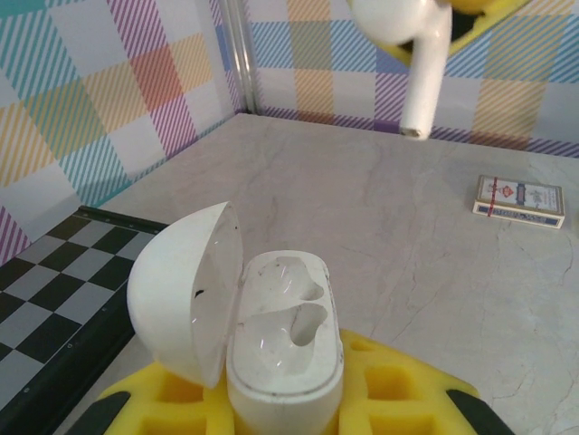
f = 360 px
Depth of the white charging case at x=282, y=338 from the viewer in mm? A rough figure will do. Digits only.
64
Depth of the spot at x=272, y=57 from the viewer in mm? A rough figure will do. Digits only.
741
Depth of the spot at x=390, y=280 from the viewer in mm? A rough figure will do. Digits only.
361
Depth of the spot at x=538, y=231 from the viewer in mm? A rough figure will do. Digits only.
388
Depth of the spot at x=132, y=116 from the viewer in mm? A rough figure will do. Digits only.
594
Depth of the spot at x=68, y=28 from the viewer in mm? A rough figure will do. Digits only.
482
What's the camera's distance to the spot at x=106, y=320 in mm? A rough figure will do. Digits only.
316
